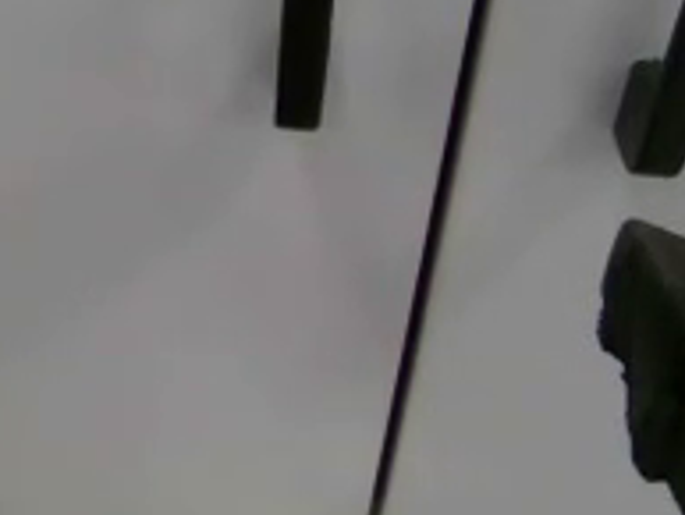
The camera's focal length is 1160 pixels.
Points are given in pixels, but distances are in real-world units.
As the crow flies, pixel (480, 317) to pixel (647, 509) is 0.085 m.
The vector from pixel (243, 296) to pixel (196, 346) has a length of 0.024 m.
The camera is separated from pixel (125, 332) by 0.335 m.
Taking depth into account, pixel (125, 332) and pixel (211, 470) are 0.058 m apart.
